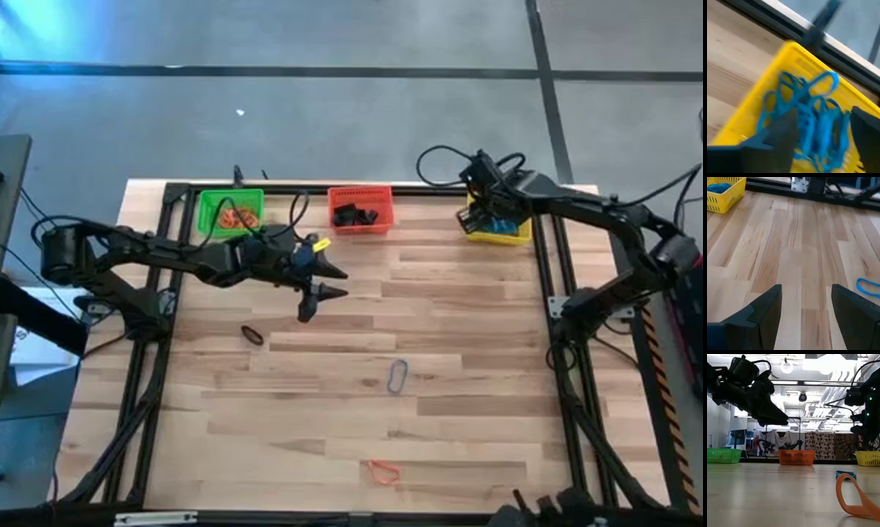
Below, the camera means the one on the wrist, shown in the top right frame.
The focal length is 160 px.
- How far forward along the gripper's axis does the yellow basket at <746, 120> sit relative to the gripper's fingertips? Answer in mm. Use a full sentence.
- For the fingertips to be even with the yellow basket at <746, 120>, the arm must advance 49 millimetres.
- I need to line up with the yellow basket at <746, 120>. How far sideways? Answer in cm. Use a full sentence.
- The lateral shift required before the jaws line up with the yellow basket at <746, 120> is 8 centimetres to the left.
